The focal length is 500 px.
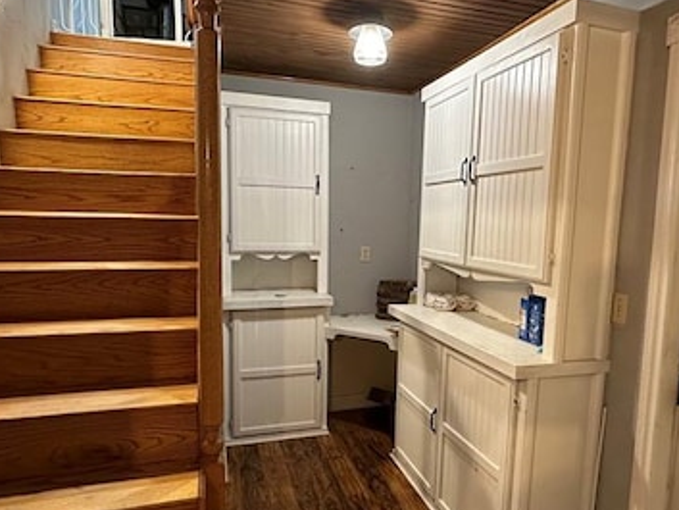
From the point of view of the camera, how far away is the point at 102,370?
1693mm

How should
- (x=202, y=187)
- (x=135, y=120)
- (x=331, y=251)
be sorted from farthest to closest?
(x=331, y=251) > (x=135, y=120) > (x=202, y=187)

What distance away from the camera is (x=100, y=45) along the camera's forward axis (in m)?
3.08

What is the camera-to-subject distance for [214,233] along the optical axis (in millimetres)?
1487

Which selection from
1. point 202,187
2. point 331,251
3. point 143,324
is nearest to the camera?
point 202,187

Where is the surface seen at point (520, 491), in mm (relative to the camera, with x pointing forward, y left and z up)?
(1719, -662, -863)

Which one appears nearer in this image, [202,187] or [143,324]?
[202,187]

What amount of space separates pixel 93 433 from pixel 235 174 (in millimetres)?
1810

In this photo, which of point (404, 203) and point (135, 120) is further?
point (404, 203)

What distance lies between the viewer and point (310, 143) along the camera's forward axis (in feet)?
10.2

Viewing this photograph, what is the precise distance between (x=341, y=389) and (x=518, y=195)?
7.42 ft

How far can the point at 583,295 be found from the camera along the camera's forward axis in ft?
5.64

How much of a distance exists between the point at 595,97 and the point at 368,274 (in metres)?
2.27

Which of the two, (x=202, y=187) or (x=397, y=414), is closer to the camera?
(x=202, y=187)

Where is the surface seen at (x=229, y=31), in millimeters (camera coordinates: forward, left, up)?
(2781, 572, 1188)

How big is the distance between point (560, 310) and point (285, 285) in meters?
2.06

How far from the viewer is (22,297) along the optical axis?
6.01 ft

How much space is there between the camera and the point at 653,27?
163 centimetres

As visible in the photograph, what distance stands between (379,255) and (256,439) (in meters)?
1.56

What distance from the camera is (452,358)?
85.2 inches

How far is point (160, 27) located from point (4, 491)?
521 centimetres

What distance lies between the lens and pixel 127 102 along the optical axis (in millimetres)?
2781

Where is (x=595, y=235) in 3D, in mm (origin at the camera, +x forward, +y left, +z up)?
(1712, -919, 64)
